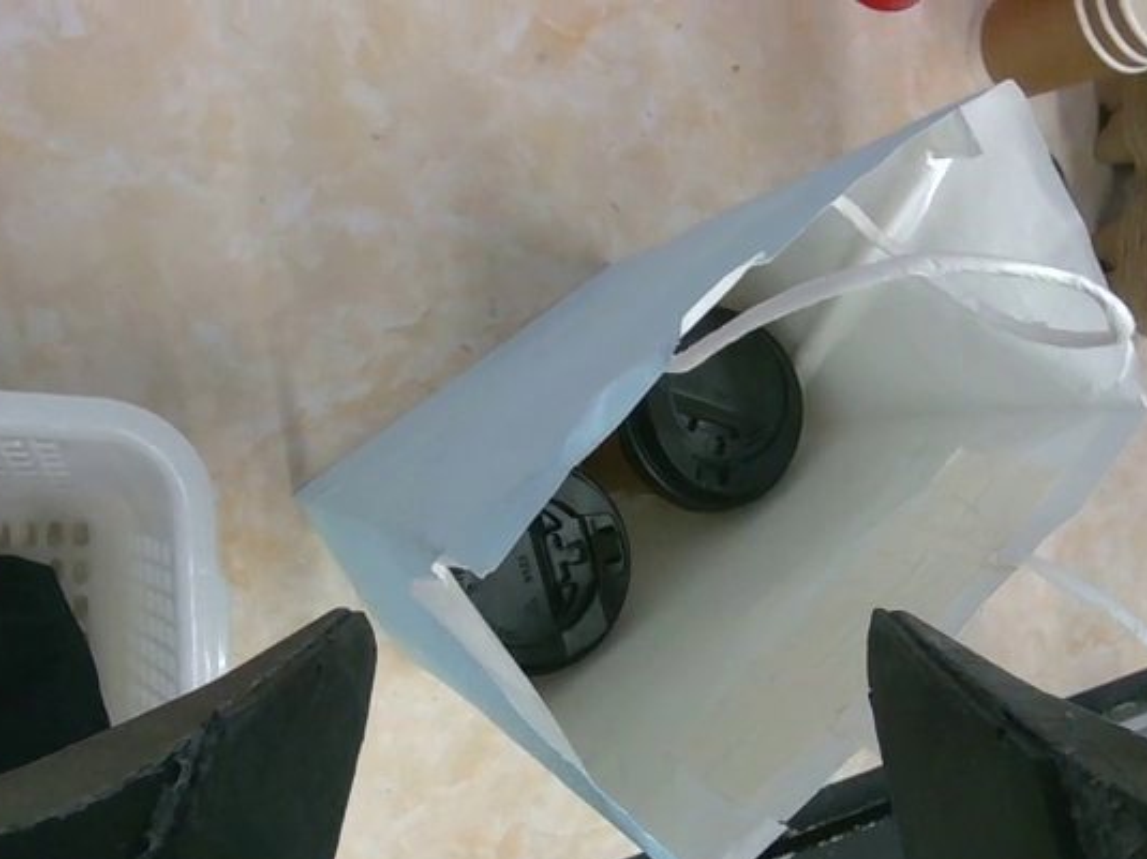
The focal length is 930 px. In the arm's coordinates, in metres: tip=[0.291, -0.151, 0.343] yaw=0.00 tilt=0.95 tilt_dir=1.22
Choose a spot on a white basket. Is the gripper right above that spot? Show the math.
White basket: pixel (76, 480)
Going straight down, the gripper lands at: (477, 597)
Gap right in the picture ≈ -0.101 m
Gap up in the picture ≈ 0.033 m
Picture right, in the arm's axes = (cos(yaw), sin(yaw)) = (cos(0.00), sin(0.00)) = (1.000, 0.000)
Picture up, in the arm's axes = (-sin(yaw), cos(yaw)) = (0.000, 1.000)
Move = gap right * picture right + gap up * picture up = -0.101 * (1.000, 0.000) + 0.033 * (0.000, 1.000) = (-0.101, 0.033) m
New position = tip + move = (0.291, -0.151) + (-0.101, 0.033) = (0.190, -0.118) m
Distance to move = sqrt((-0.101)^2 + 0.033^2) = 0.106 m
Lined up (within 0.02 m)? 0.106 >= 0.02, so no
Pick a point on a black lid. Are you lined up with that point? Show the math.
Black lid: pixel (712, 429)
Going straight down, the gripper lands at: (477, 597)
Gap right in the picture ≈ 0.142 m
Gap up in the picture ≈ 0.056 m
Picture right, in the arm's axes = (cos(yaw), sin(yaw)) = (cos(0.00), sin(0.00)) = (1.000, 0.000)
Picture up, in the arm's axes = (-sin(yaw), cos(yaw)) = (0.000, 1.000)
Move = gap right * picture right + gap up * picture up = 0.142 * (1.000, 0.000) + 0.056 * (0.000, 1.000) = (0.142, 0.056) m
New position = tip + move = (0.291, -0.151) + (0.142, 0.056) = (0.433, -0.095) m
Distance to move = sqrt(0.142^2 + 0.056^2) = 0.153 m
Lined up (within 0.02 m)? 0.153 >= 0.02, so no
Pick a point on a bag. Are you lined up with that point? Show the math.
Bag: pixel (959, 352)
Going straight down, the gripper lands at: (477, 597)
Gap right in the picture ≈ 0.186 m
Gap up in the picture ≈ 0.077 m
Picture right, in the arm's axes = (cos(yaw), sin(yaw)) = (cos(0.00), sin(0.00)) = (1.000, 0.000)
Picture up, in the arm's axes = (-sin(yaw), cos(yaw)) = (0.000, 1.000)
Move = gap right * picture right + gap up * picture up = 0.186 * (1.000, 0.000) + 0.077 * (0.000, 1.000) = (0.186, 0.077) m
New position = tip + move = (0.291, -0.151) + (0.186, 0.077) = (0.477, -0.074) m
Distance to move = sqrt(0.186^2 + 0.077^2) = 0.201 m
Lined up (within 0.02 m)? 0.201 >= 0.02, so no
